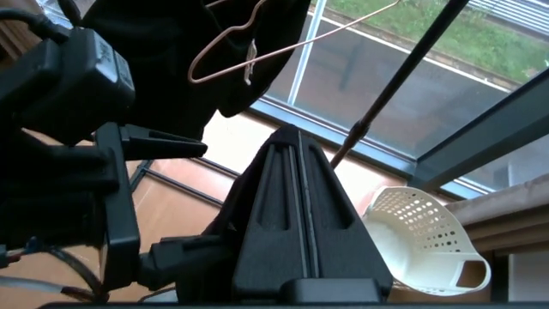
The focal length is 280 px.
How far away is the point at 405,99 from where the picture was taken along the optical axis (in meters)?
1.228

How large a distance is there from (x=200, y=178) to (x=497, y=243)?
4.417 feet

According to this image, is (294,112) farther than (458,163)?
Yes

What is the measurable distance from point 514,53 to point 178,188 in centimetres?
139.7

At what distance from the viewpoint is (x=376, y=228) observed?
4.382 ft

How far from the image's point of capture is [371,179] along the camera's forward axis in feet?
4.939

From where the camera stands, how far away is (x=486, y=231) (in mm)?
1157

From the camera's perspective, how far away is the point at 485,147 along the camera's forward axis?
1002 mm

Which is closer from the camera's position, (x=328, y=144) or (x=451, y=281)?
(x=451, y=281)

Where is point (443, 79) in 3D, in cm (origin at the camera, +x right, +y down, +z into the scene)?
(66.0, -29.1, 106.7)

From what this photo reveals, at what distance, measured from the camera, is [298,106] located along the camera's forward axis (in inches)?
61.24

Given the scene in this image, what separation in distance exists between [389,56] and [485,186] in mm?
897

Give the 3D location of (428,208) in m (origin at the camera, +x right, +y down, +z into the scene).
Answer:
(0.656, 0.227, 1.167)

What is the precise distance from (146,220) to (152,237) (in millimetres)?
88

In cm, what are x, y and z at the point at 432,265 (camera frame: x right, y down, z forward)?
(66.1, 46.1, 114.1)

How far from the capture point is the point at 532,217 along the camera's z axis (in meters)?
0.960

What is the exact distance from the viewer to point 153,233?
48.07 inches

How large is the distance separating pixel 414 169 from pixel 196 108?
4.242 ft

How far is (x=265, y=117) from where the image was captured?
1557 mm
